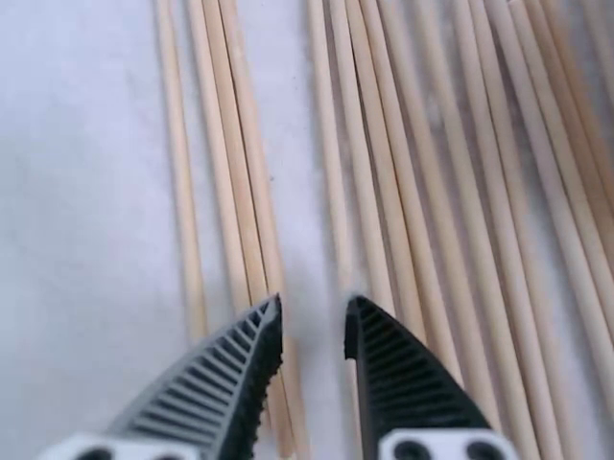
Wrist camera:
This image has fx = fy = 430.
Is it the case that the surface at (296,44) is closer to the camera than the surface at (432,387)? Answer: nope
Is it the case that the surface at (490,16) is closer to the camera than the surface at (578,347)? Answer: nope
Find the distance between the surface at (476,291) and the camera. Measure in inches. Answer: around 5.4 inches
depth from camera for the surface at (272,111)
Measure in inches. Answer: around 6.0 inches
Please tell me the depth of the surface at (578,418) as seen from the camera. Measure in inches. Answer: around 5.1 inches
